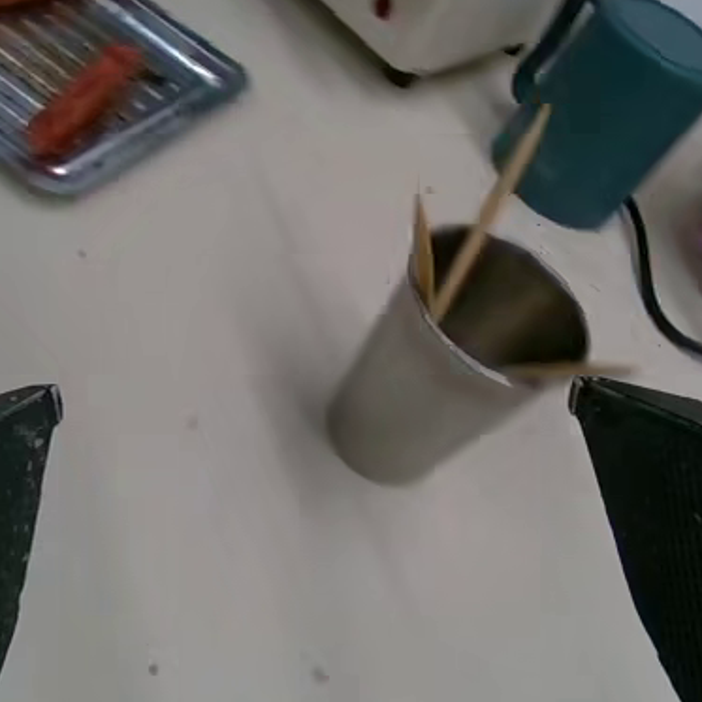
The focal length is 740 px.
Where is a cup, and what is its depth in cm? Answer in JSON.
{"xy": [426, 386], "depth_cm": 23.1}
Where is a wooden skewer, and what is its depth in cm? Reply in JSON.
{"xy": [446, 287], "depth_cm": 24.0}
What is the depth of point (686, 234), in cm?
44.3
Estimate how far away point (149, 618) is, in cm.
22.8
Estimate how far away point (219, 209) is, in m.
0.340
